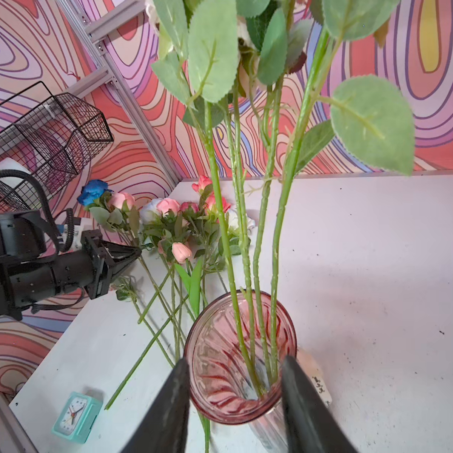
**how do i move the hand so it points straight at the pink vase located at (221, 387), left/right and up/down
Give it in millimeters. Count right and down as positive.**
-6, 127

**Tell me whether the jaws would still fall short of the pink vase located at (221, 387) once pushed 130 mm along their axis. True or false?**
False

